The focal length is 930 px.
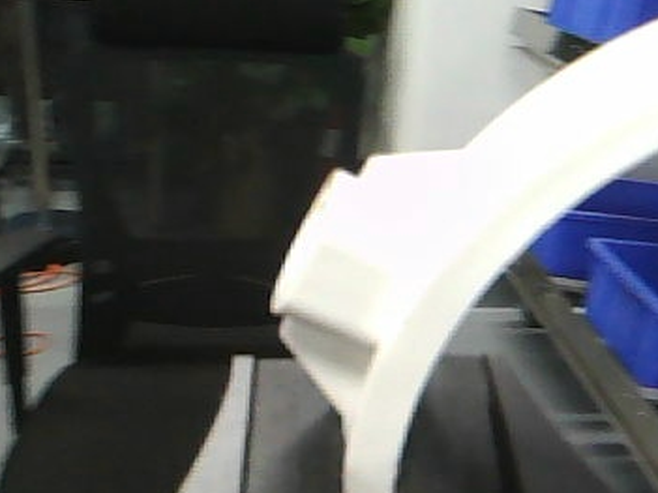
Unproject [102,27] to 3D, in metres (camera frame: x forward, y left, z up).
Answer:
(1.515, 0.369, 0.358)

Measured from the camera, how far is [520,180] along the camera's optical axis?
0.278 feet

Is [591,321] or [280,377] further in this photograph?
[591,321]

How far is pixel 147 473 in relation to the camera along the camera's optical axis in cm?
128.2

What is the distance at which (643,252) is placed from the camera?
6.095 feet

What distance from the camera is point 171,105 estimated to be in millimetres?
1539

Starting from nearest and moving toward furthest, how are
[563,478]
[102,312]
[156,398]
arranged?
[563,478] < [156,398] < [102,312]

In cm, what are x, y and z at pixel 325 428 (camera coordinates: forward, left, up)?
(9.2, 0.0, -1.8)

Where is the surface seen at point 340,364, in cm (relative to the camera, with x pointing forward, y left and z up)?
(9.0, -0.1, -1.1)

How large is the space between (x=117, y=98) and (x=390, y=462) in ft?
4.936

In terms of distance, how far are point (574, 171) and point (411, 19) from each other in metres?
2.460

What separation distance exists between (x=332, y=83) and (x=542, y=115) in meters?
1.492

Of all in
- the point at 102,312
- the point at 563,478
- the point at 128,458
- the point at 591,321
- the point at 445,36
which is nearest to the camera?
the point at 563,478

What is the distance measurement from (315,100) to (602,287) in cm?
70.5

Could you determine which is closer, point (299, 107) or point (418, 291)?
point (418, 291)

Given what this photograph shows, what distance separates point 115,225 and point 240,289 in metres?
0.238

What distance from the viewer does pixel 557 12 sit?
193.8 centimetres

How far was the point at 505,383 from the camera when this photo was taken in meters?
0.102

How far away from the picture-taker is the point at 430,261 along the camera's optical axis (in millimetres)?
87

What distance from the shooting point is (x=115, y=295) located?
63.20 inches

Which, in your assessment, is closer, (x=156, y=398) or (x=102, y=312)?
(x=156, y=398)

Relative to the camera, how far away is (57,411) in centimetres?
141.7

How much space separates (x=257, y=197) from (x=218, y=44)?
26.7 cm
